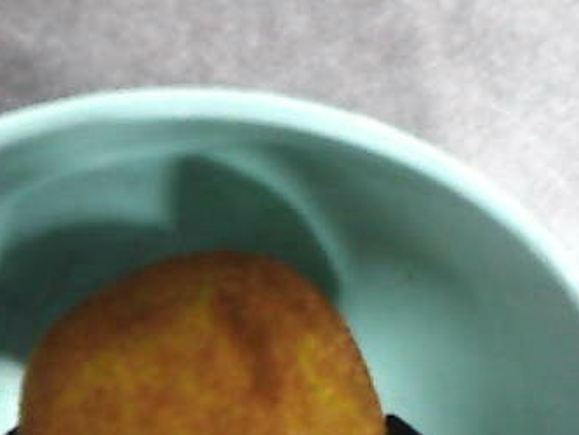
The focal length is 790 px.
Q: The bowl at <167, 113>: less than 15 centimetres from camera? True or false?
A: true
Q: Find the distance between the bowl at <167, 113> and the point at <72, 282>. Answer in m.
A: approximately 0.059 metres
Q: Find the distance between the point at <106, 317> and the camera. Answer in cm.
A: approximately 10.2 centimetres
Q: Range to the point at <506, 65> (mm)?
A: approximately 145 millimetres
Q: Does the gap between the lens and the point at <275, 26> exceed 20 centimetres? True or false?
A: false
